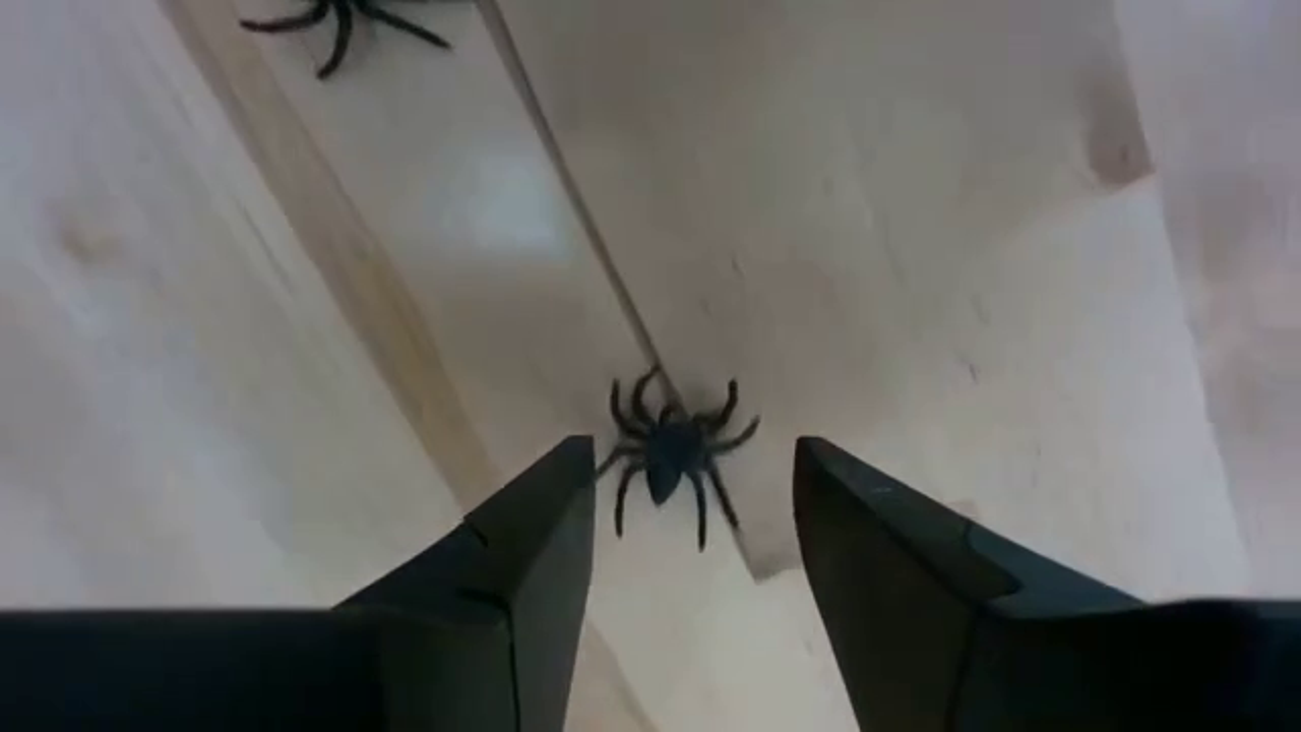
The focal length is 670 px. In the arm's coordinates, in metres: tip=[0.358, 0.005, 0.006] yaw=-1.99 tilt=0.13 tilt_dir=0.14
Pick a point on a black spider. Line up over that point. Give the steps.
Black spider: pixel (417, 31)
Spot straight below the gripper: (709, 450)
Error right in the picture ≈ -0.046 m
Error up in the picture ≈ 0.069 m
Picture right, in the arm's axes = (cos(yaw), sin(yaw)) = (cos(-1.99), sin(-1.99)) = (-0.407, -0.913)
Picture up, in the arm's axes = (-sin(yaw), cos(yaw)) = (0.913, -0.407)
Move = error right · picture right + error up · picture up = -0.046 · (-0.407, -0.913) + 0.069 · (0.913, -0.407) = (0.082, 0.014) m
Target = tip + move = (0.358, 0.005) + (0.082, 0.014) = (0.440, 0.019) m
Length of the move = √(0.082² + 0.014²) = 0.083 m
Lined up already (within 0.02 m)? 0.083 ≥ 0.02, so no
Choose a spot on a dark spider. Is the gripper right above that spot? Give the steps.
Dark spider: pixel (671, 446)
Spot straight below the gripper: (709, 450)
Error right in the picture ≈ -0.007 m
Error up in the picture ≈ 0.001 m
Picture right, in the arm's axes = (cos(yaw), sin(yaw)) = (cos(-1.99), sin(-1.99)) = (-0.407, -0.913)
Picture up, in the arm's axes = (-sin(yaw), cos(yaw)) = (0.913, -0.407)
Move = error right · picture right + error up · picture up = -0.007 · (-0.407, -0.913) + 0.001 · (0.913, -0.407) = (0.004, 0.006) m
Target = tip + move = (0.358, 0.005) + (0.004, 0.006) = (0.362, 0.011) m
Length of the move = √(0.004² + 0.006²) = 0.007 m
Lined up (within 0.02 m)? 0.007 < 0.02, so yes
